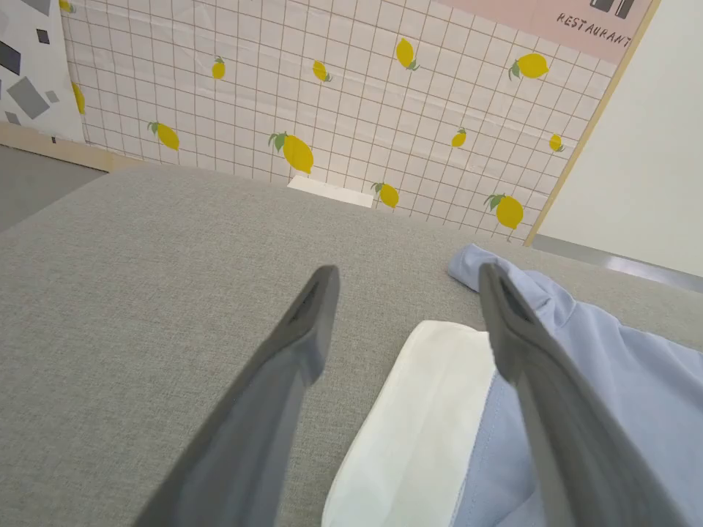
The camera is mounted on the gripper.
* **the spot at [184, 148] camera range (millimetres):** 987
* **the spot at [127, 297] camera range (millimetres):** 277
* **the spot at [35, 260] range from camera (millimetres):** 298
* **line length the spot at [184, 148] to the spot at [40, 100] (millimetres):** 386
* **the spot at [40, 100] depth estimate (millimetres):** 972
* **the spot at [303, 109] z-depth (millimetres):** 872
* **camera range to the spot at [636, 224] (millimetres):** 1071
* **the spot at [253, 288] depth (millimetres):** 300
